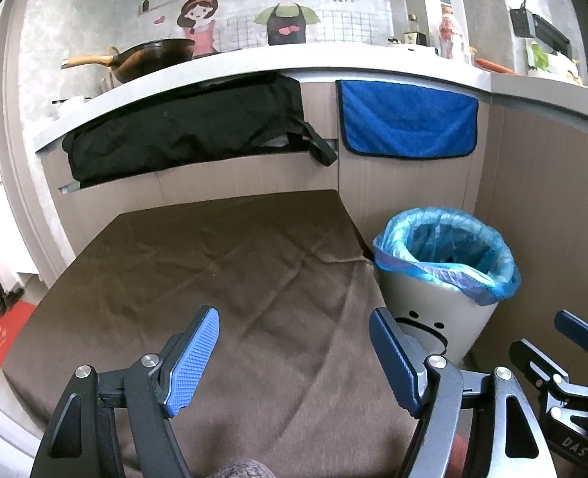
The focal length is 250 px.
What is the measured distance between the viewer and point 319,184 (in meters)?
0.565

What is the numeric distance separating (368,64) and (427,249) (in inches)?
15.49

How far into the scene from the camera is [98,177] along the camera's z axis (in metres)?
0.530

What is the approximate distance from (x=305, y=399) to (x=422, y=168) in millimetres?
555

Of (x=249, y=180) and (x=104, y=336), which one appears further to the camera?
(x=249, y=180)

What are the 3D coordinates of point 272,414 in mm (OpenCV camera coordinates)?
(-18, 147, 173)

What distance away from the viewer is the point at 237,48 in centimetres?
81.9

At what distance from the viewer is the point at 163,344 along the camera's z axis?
9.36 inches

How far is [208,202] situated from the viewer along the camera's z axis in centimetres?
57.1

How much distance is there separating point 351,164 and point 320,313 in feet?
1.245

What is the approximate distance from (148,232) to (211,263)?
8.53 inches

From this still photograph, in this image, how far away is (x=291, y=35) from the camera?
793mm

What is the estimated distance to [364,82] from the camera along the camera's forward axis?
1.420ft

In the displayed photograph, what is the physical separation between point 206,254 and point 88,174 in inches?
19.89

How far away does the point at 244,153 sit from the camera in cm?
53.2

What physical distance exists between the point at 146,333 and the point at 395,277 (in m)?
0.344

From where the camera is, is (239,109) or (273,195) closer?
(239,109)

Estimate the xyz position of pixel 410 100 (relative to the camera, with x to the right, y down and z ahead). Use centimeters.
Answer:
(25.1, -30.0, 44.3)

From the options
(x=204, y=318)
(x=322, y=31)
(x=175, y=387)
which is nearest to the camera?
(x=175, y=387)

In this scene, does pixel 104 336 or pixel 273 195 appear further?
pixel 273 195

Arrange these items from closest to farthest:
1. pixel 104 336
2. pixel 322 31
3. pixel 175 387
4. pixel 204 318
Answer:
1. pixel 175 387
2. pixel 204 318
3. pixel 104 336
4. pixel 322 31

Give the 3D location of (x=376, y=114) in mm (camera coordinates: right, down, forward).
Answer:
(174, -263, 465)

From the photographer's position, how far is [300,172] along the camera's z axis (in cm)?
55.1
